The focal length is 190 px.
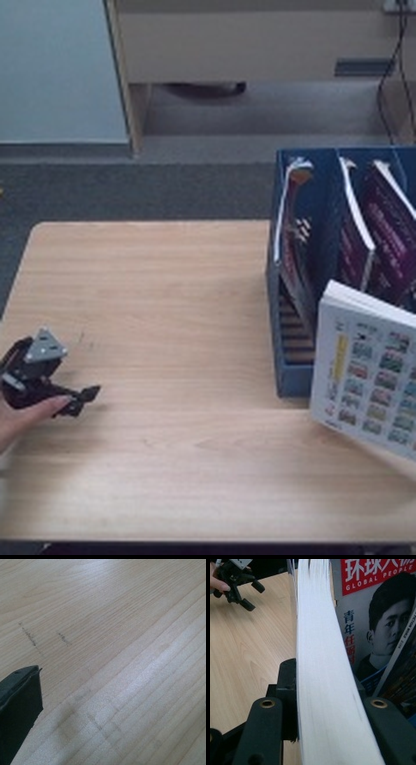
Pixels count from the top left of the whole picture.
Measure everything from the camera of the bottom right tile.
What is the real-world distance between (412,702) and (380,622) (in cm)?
13.8

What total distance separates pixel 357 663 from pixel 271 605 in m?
0.370

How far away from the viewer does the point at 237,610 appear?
55.4 centimetres

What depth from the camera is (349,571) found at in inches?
9.61

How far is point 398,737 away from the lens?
2.35 inches

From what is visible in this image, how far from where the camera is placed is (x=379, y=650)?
1.143 ft

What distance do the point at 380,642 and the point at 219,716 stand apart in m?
0.334

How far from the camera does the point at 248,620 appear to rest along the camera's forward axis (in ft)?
1.733

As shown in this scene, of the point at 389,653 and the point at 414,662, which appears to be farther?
the point at 389,653

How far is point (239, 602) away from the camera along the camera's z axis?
1.591ft

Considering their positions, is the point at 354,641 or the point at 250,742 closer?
the point at 250,742

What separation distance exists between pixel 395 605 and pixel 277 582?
0.472m

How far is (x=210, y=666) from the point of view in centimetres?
42.2

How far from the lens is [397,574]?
0.289 meters

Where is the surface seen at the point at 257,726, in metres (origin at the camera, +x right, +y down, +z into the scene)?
(-0.019, 0.022, 0.061)

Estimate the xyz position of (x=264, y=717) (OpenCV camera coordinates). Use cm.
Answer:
(-1.8, 2.0, 6.6)

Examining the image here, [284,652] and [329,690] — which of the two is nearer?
[329,690]
